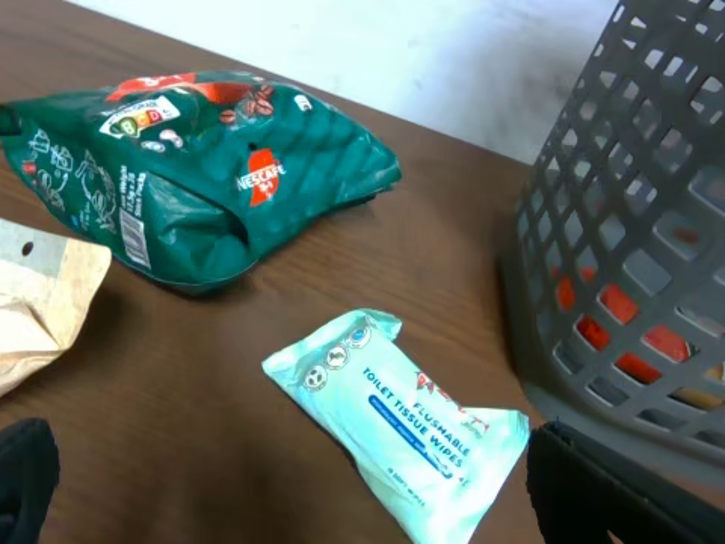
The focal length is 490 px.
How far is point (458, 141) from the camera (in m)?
0.590
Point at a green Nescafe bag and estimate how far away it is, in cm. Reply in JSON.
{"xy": [188, 165], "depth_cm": 27.6}
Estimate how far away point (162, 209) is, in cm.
25.4
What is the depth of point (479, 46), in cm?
53.0
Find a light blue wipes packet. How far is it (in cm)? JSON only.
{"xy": [435, 451], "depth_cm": 22.0}
